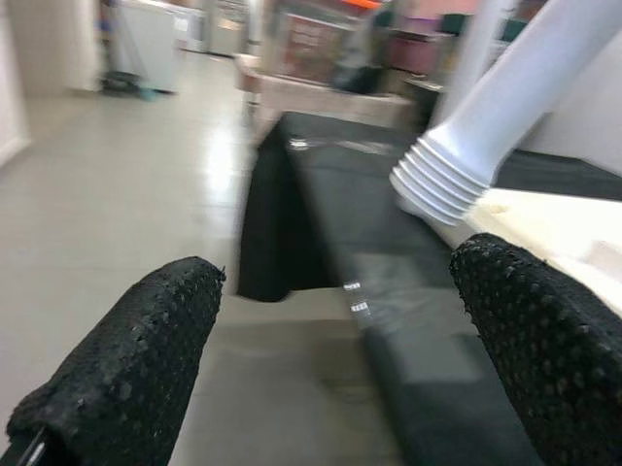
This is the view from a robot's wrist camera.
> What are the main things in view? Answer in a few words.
Black gripper fingers, white ribbed tube, dark table, pale floor
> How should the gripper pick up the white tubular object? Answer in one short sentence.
Close the fingers gently around its sides and keep it steady while lifting.
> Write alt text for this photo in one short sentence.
Two textured black gripper fingers in front of a white tubular object with a ridged end, with a blurry room behind.
> What is the distance between pixel (315, 149) and the ribbed collar at (441, 185), measured point to point in centimetres?
23.3 centimetres.
